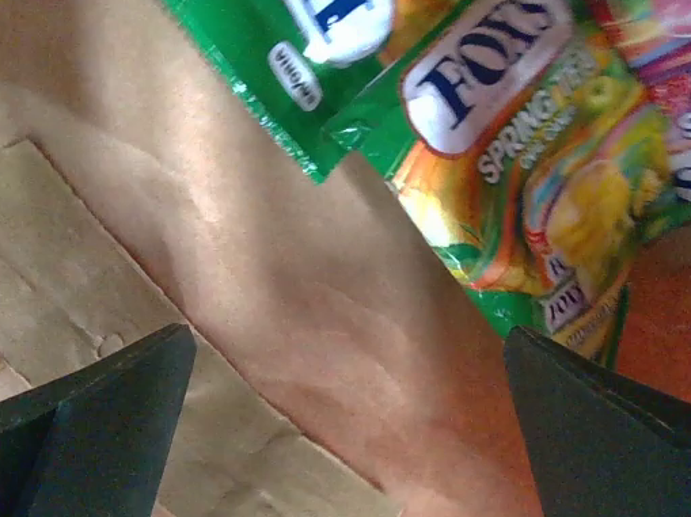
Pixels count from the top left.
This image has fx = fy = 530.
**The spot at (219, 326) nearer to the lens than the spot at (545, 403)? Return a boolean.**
False

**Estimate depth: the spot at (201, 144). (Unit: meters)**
0.169

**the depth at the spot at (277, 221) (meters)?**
0.182

